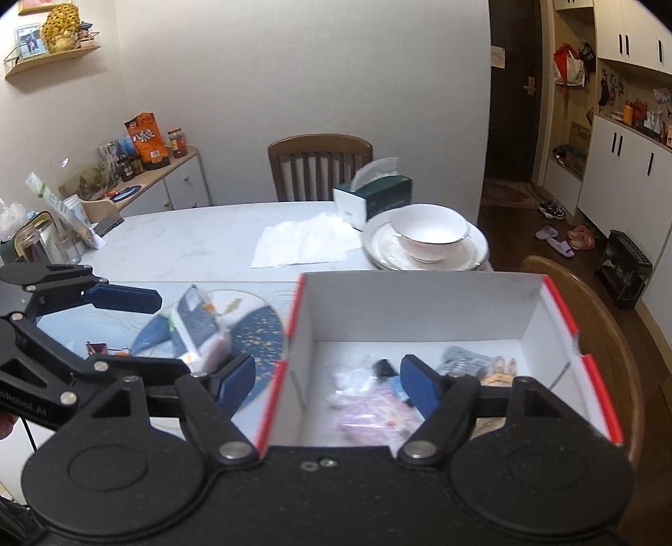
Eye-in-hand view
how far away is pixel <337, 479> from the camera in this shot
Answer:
Pixel <337, 479> is at a depth of 48 mm.
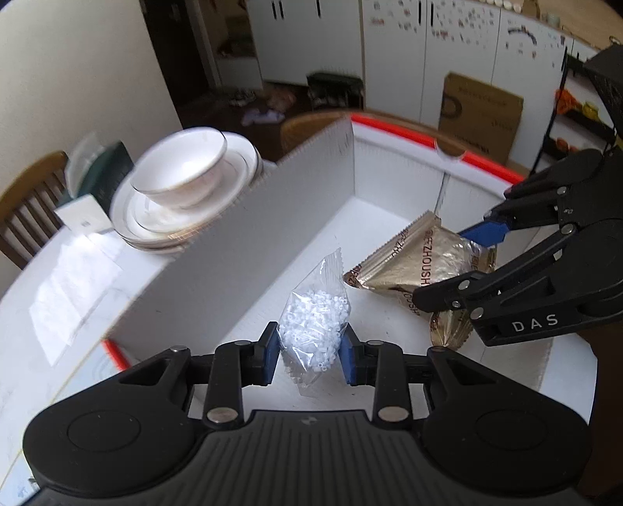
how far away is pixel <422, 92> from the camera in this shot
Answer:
Pixel <422, 92> is at a depth of 1438 mm.
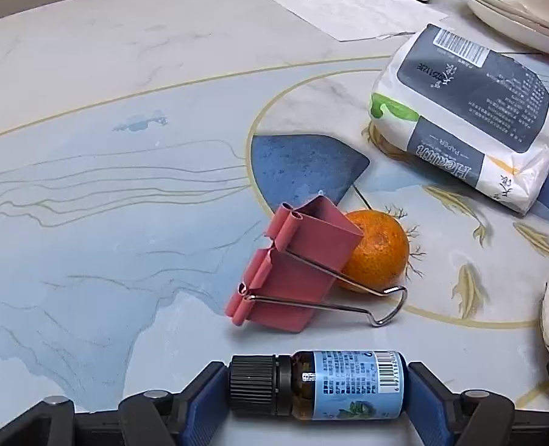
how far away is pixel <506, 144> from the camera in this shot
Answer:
Pixel <506, 144> is at a depth of 245 mm.
